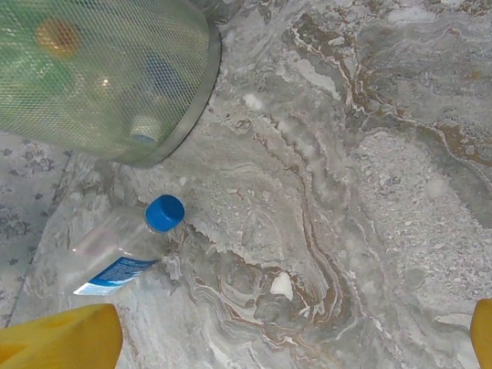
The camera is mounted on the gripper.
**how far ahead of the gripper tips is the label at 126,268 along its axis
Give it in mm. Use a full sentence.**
The forward distance from the fingertips along the gripper's axis to the label at 126,268 is 203 millimeters.

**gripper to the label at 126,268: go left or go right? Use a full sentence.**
With respect to the fingers, the label at 126,268 is located on the left.

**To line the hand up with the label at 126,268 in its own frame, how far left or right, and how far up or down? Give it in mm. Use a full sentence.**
The in-plane displacement from the gripper axis to the label at 126,268 amounts to 159 millimeters to the left and 145 millimeters down.

